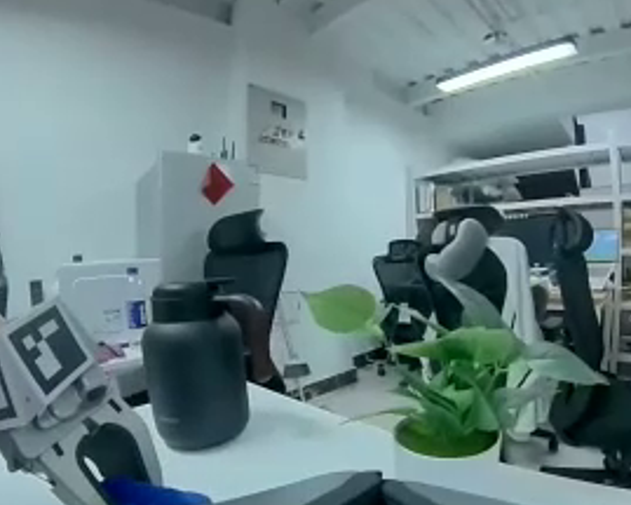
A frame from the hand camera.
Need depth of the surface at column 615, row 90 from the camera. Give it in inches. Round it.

94 inches

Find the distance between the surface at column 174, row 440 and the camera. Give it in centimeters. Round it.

42 centimeters

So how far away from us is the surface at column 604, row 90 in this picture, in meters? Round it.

2.47 meters

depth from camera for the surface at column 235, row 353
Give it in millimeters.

463 millimeters

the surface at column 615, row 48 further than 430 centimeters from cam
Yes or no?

No

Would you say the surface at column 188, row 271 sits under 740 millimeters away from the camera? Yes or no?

No

